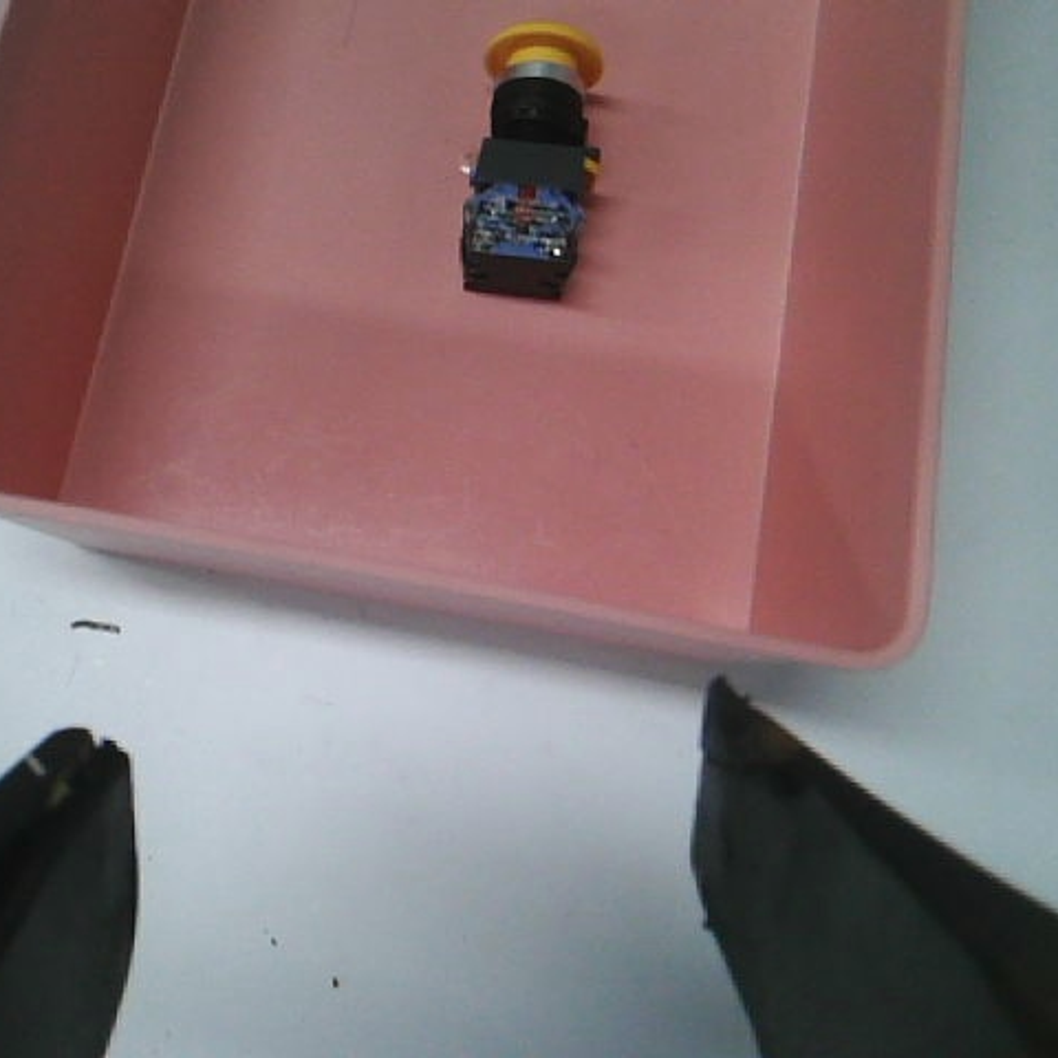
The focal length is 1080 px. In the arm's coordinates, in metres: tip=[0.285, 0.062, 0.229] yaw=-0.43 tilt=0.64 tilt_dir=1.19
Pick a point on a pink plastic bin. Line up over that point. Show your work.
Pink plastic bin: at (188, 340)
Where the gripper would land: (438, 814)
Offset right in the image ≈ -0.077 m
Offset up in the image ≈ 0.152 m
Image right, in the arm's axes = (cos(yaw), sin(yaw)) = (cos(-0.43), sin(-0.43)) = (0.909, -0.417)
Image up, in the arm's axes = (-sin(yaw), cos(yaw)) = (0.417, 0.909)
Move = offset right * image right + offset up * image up = -0.077 * (0.909, -0.417) + 0.152 * (0.417, 0.909) = (-0.007, 0.170) m
Target = tip + move = (0.285, 0.062) + (-0.007, 0.170) = (0.278, 0.232) m
Distance to move = sqrt((-0.007)^2 + 0.170^2) = 0.170 m
Already lined up (within 0.02 m)? 0.170 >= 0.02, so no
